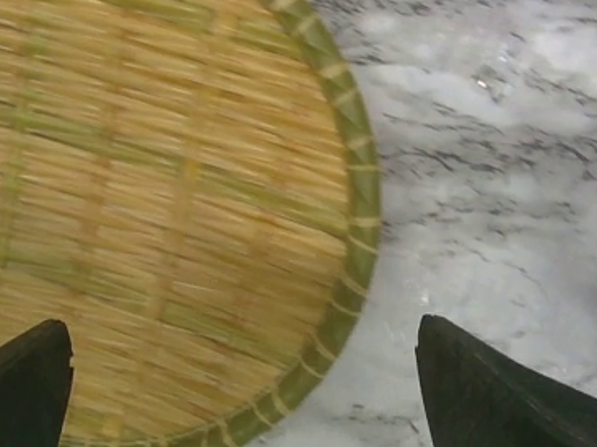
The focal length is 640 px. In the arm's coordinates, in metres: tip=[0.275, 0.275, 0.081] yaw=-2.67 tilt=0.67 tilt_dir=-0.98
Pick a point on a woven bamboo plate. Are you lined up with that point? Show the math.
Woven bamboo plate: pixel (85, 166)
Where the gripper would land if lowered straight down: (263, 281)
Gap right in the picture ~ -0.056 m
Gap up in the picture ~ 0.035 m
Picture right, in the arm's axes = (cos(yaw), sin(yaw)) = (cos(-2.67), sin(-2.67)) = (-0.891, -0.454)
Picture up, in the arm's axes = (-sin(yaw), cos(yaw)) = (0.454, -0.891)
Move = gap right * picture right + gap up * picture up = -0.056 * (-0.891, -0.454) + 0.035 * (0.454, -0.891) = (0.066, -0.006) m
Goal = tip + move = (0.275, 0.275) + (0.066, -0.006) = (0.341, 0.269) m
Length of the move = sqrt(0.066**2 + (-0.006)**2) = 0.066 m
Lined up (within 0.02 m)? 0.066 >= 0.02, so no
